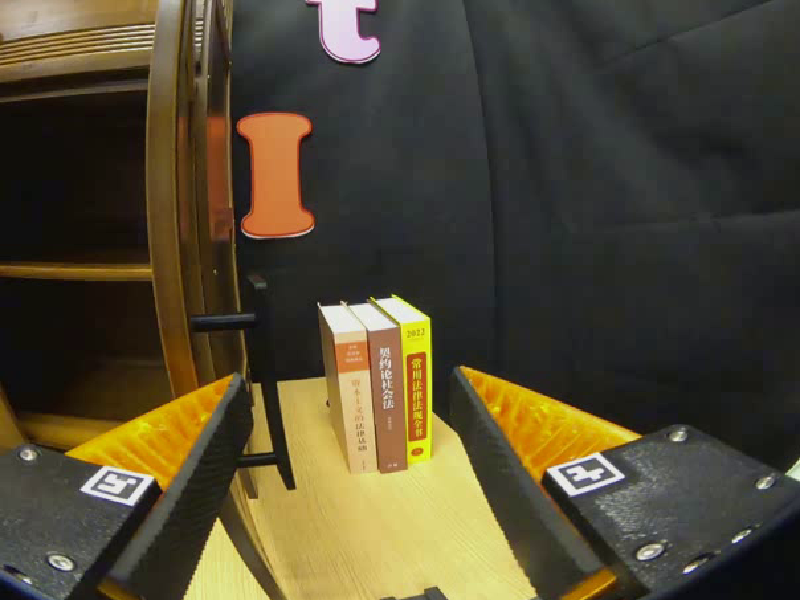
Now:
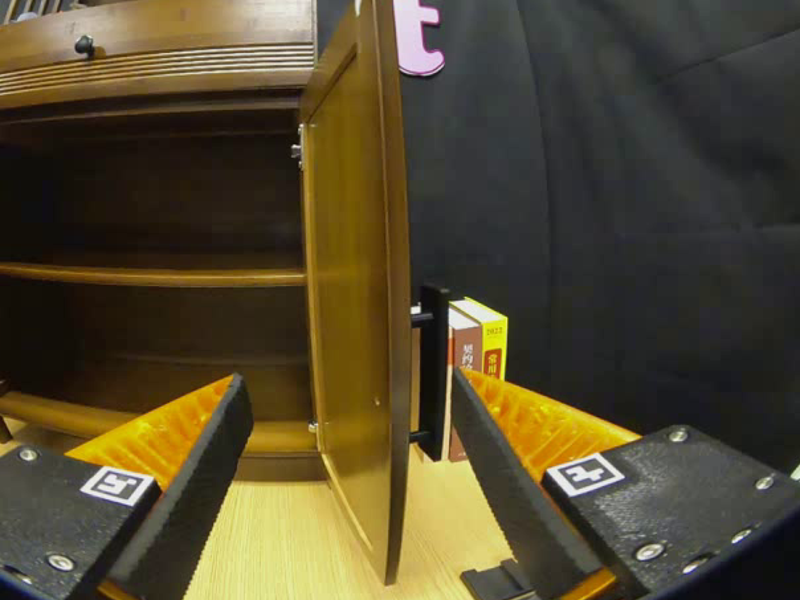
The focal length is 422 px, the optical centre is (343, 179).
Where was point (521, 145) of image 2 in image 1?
[461, 134]
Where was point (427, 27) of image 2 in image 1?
[362, 13]
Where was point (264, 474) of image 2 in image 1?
hidden
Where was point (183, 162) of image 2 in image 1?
[102, 155]
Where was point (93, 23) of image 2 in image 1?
[1, 9]
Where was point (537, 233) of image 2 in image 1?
[480, 227]
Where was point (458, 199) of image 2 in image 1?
[394, 192]
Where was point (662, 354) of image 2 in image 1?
[620, 353]
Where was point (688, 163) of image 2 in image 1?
[640, 149]
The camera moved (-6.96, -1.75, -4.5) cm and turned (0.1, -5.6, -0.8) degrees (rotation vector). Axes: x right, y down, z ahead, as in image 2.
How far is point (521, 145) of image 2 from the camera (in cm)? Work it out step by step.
Match in image 1: (461, 134)
Lens distortion: too large to triangulate
Estimated depth ≈ 105.2 cm
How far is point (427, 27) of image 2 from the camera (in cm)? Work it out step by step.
Match in image 1: (362, 13)
Lens distortion: too large to triangulate
Estimated depth ≈ 108.1 cm
